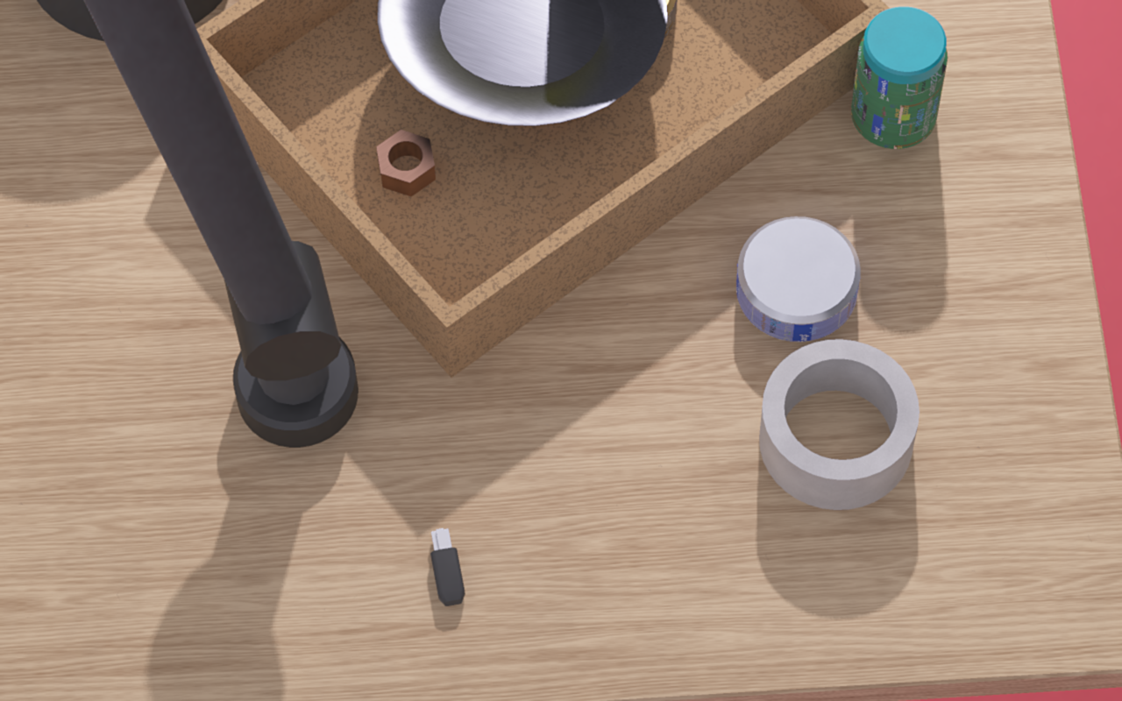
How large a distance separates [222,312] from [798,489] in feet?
1.391

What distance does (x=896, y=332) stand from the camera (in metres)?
2.176

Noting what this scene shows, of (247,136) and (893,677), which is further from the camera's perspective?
(247,136)

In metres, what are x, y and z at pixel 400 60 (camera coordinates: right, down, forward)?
(-0.113, -0.205, 2.202)

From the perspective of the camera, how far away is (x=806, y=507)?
211.5cm

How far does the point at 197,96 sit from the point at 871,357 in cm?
56.1

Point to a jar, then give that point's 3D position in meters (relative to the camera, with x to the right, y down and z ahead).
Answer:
(899, 78), at (0.234, -0.188, 2.159)

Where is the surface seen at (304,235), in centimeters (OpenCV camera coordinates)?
(-18.2, -8.2, 221.7)

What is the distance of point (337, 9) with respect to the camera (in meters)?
2.295

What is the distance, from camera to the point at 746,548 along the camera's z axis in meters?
2.101

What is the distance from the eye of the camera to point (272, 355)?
2.024 metres

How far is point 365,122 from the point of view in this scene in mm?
2256

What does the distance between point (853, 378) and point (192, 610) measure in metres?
0.474

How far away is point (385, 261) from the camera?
2124mm

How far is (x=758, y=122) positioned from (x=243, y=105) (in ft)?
1.186

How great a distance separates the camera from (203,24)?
2.300 metres

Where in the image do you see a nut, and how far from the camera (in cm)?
[406, 148], 223.3 cm

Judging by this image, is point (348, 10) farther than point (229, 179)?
Yes

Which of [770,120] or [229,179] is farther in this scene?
[770,120]
